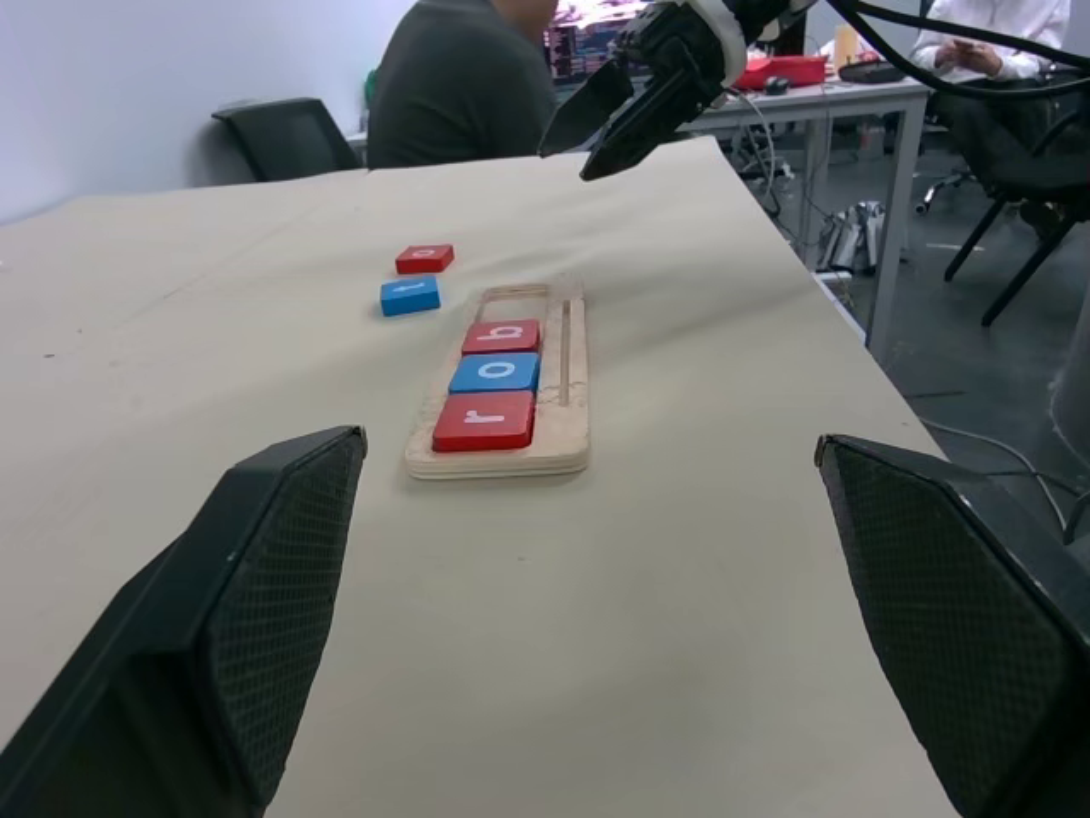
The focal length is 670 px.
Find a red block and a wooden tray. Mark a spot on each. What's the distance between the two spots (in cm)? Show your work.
Red block: pixel (482, 421), depth ≈ 24.0 cm
Wooden tray: pixel (557, 450), depth ≈ 23.2 cm
Offset across the image ≈ 2.8 cm
Depth offset = 24.0 − 23.2 = 0.8 cm
Total distance = √(offset across the image² + depth offset²) = √(2.8² + 0.8²) = 2.9 cm
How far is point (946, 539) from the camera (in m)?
0.071
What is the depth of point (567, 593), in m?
0.184
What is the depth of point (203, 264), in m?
0.515
